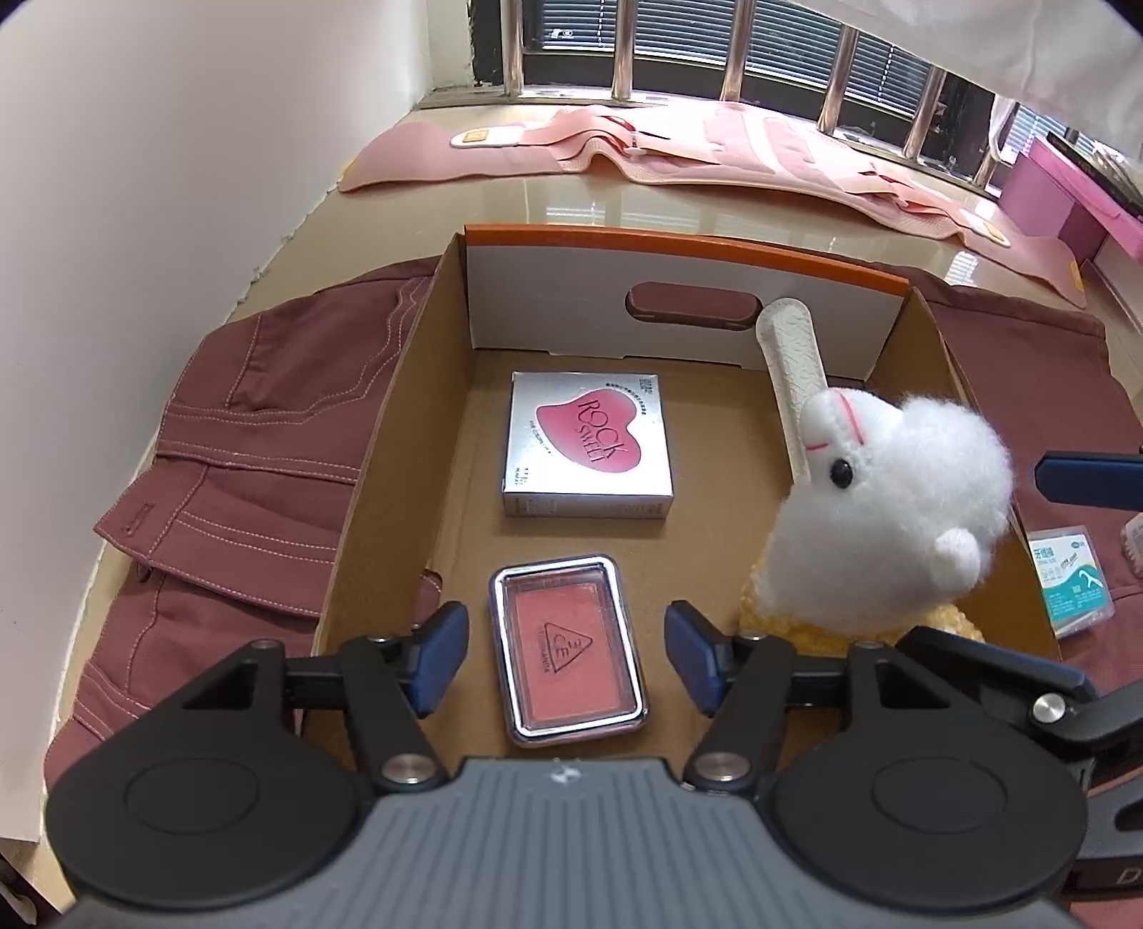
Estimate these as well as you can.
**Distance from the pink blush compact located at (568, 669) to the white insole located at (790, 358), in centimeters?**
16.2

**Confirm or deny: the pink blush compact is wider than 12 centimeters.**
no

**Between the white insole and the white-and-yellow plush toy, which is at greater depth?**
white insole

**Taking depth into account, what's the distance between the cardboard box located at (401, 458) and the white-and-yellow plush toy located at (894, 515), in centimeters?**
14.9

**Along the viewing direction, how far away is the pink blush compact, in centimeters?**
17.6

